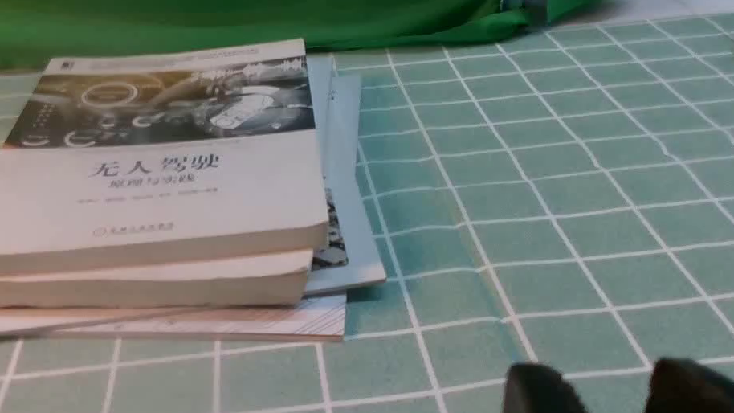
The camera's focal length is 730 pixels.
Report the depth value at the book at (x=151, y=180).

~36.1 centimetres.

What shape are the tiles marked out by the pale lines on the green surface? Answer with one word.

Square

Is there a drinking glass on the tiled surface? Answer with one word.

No

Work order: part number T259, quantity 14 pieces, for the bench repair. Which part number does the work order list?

The work order lists part number T259.

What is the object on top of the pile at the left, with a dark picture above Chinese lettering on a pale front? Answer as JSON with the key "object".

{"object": "book"}

Estimate how far from the lens pixel (x=361, y=266) is.

~34.5 centimetres.

